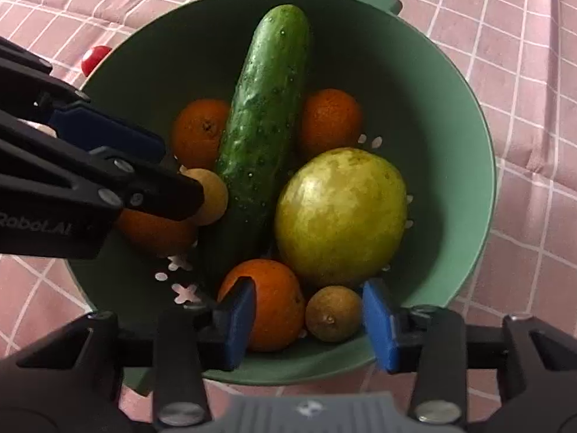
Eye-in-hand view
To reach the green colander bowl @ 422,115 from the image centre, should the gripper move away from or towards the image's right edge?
towards
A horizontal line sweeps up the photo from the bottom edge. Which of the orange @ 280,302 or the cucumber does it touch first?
the orange
